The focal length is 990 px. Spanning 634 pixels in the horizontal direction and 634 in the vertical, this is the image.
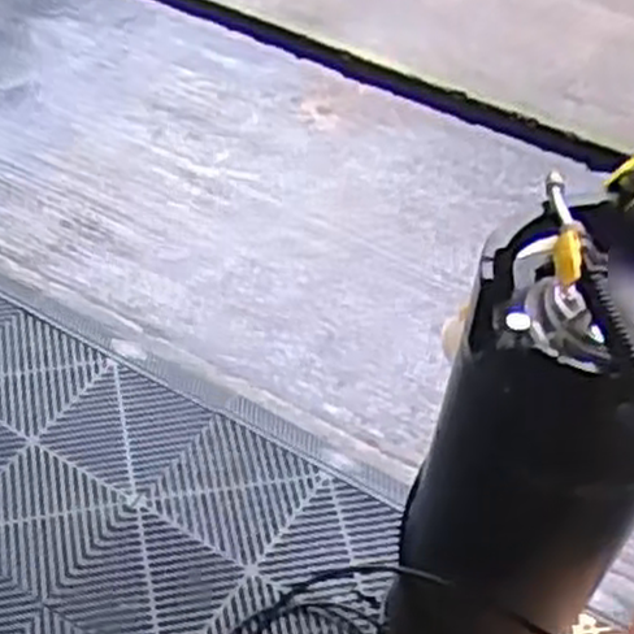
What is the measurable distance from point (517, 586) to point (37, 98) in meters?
1.598

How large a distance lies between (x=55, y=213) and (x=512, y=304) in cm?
118.9

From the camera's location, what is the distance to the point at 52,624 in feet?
3.946

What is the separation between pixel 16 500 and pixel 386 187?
92.2 cm

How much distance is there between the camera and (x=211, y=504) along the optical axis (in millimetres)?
1333

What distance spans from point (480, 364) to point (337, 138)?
1.271m

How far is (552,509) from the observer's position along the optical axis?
0.869 meters

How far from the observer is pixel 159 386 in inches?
58.43

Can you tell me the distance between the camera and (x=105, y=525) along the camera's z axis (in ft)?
4.302

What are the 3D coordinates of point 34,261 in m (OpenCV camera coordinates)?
(-0.490, -0.095, 1.720)

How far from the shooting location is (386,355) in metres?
1.573

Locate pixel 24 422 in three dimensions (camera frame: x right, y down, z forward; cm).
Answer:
(-42.9, 15.3, 141.8)

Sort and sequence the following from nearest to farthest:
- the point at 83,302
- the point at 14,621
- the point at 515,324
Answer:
the point at 515,324
the point at 14,621
the point at 83,302

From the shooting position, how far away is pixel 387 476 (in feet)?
4.535

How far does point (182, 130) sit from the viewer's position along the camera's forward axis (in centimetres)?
204.3

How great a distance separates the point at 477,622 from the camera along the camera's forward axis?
3.396 ft

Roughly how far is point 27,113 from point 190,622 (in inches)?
51.10

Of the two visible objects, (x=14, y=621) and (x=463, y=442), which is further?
(x=14, y=621)

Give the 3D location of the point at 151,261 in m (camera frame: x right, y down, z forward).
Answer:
(-0.285, -0.092, 1.720)

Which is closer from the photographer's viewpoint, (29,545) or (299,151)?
(29,545)

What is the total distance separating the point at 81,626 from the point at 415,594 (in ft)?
1.494

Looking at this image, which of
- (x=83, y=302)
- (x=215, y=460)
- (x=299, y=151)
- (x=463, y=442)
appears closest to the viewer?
(x=463, y=442)

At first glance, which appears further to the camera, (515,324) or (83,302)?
(83,302)
